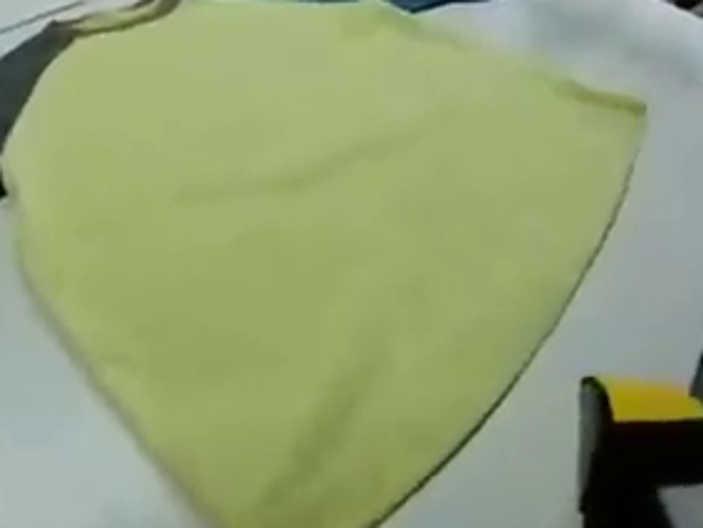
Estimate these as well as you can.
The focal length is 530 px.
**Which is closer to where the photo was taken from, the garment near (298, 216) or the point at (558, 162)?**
The garment near (298, 216) sits closer.

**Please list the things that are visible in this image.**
The image shows a yellow-green piece of fabric, a white surface beneath it, a black and yellow object at the lower right, and parts of some dark items along the edges.

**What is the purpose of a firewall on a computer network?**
A firewall monitors network traffic and blocks connections that its security rules do not permit.

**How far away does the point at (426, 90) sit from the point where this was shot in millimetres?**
Its depth is about 337 millimeters.

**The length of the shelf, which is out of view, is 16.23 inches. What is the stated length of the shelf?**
16.23 inches.

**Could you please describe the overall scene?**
A yellow-green piece of fabric with dark edging lies spread out on a white surface and fills most of the view. A black and yellow object is partly visible at the lower right, and portions of dark items appear along the upper and left edges. The image is somewhat blurry.

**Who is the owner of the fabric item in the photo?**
The photo does not show who owns the fabric item.

